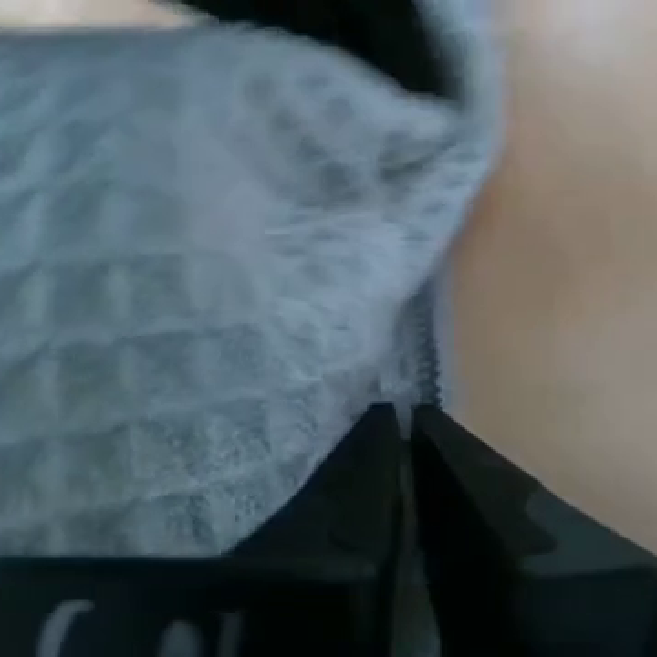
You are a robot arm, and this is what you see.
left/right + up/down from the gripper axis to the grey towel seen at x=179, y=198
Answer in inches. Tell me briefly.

Move 1.7 in to the left and 1.6 in up.

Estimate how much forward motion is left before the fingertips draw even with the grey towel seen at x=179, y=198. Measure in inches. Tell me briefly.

0.6 in forward.

